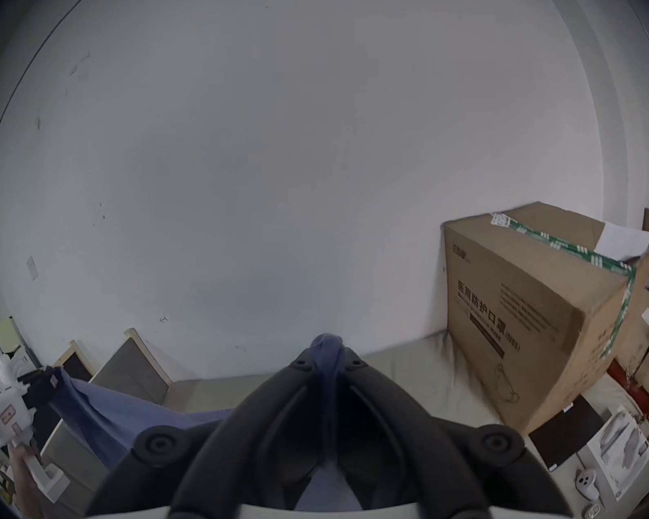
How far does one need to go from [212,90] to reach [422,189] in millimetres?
784

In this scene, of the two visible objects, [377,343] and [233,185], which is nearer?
[233,185]

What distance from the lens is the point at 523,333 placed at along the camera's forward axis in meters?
0.406

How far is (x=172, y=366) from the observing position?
3.295 ft

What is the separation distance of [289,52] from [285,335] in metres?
1.045

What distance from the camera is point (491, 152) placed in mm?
650

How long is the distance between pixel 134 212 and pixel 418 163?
107.6 cm

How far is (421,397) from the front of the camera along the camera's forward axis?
67.3 cm

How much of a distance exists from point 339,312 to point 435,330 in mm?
457

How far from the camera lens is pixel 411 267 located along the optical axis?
0.823 m

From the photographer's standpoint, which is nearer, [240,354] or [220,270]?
[220,270]

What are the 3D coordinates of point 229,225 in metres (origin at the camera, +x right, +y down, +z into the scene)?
(-0.325, -0.114, 0.750)

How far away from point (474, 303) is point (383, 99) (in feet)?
2.357

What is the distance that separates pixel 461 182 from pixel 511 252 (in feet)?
1.149

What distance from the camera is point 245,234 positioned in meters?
0.763

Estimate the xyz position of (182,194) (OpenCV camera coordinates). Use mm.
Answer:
(-502, -228, 701)

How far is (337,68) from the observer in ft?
1.856

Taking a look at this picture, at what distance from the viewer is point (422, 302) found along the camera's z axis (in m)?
0.881

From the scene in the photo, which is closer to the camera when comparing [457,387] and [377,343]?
[457,387]

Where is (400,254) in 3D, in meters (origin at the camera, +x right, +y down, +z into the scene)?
(0.273, -0.019, 0.803)

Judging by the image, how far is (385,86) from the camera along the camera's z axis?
0.586 metres
